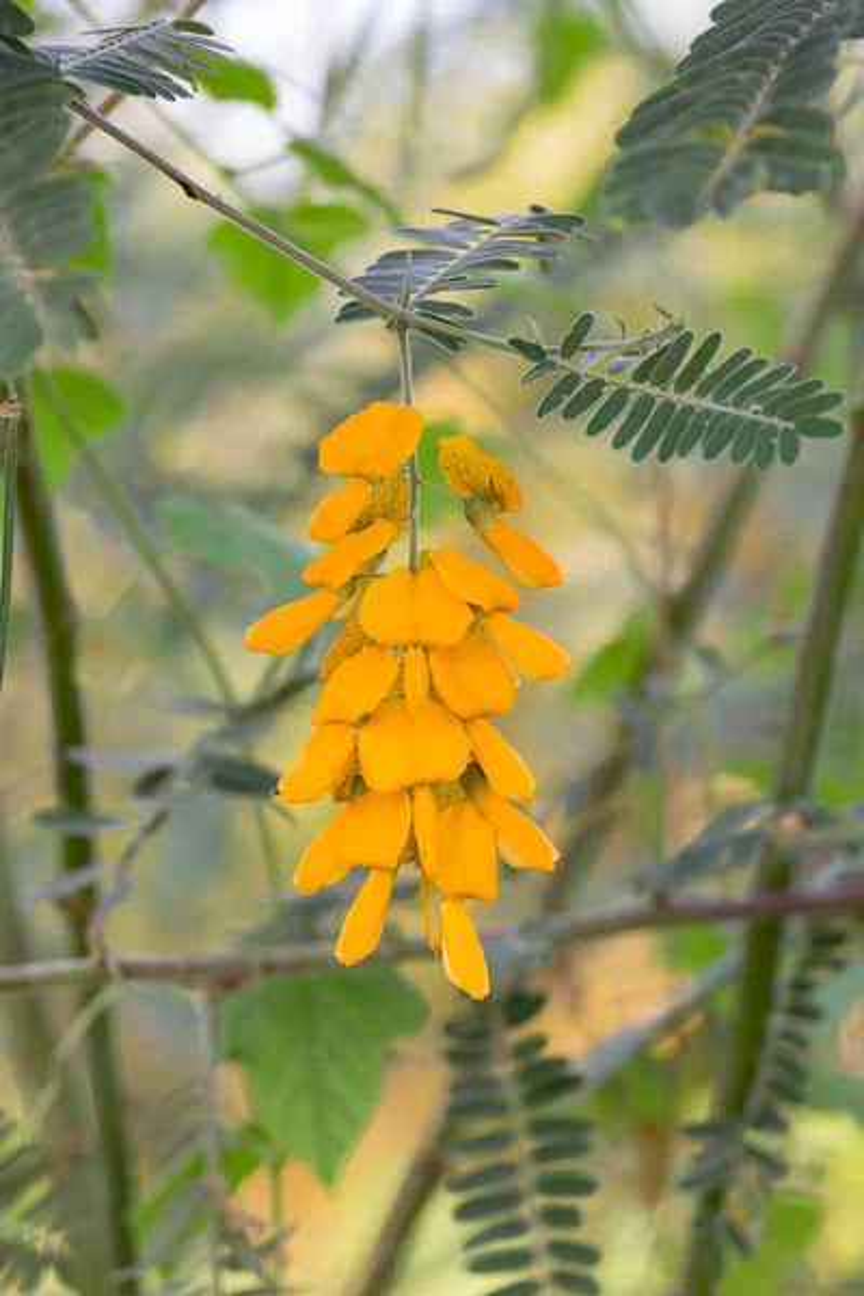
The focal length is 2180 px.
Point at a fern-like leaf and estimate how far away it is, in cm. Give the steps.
Location: (765, 1117)
Edge pixels: (718, 1273), (834, 923)
Size in pixels = √((834 − 718)² + (1273 − 923)²) = 369 px
Physical size ≈ 8.7 cm
Distance = focal length × physical size / size in pixels = 2180 × 8.7 / 369 = 51.4 cm
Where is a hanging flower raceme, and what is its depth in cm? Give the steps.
Location: (415, 692)
Edge pixels: (402, 407), (459, 986)
Size in pixels = √((459 − 402)² + (986 − 407)²) = 582 px
Physical size ≈ 9.5 cm
Distance = focal length × physical size / size in pixels = 2180 × 9.5 / 582 = 35.6 cm
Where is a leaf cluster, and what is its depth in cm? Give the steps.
Location: (683, 398)
Edge pixels: (515, 346), (839, 424)
Size in pixels = √((839 − 515)² + (424 − 346)²) = 333 px
Physical size ≈ 5.5 cm
Distance = focal length × physical size / size in pixels = 2180 × 5.5 / 333 = 36.0 cm
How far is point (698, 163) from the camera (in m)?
0.337
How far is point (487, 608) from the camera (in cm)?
35.5
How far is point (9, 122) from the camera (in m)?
0.334
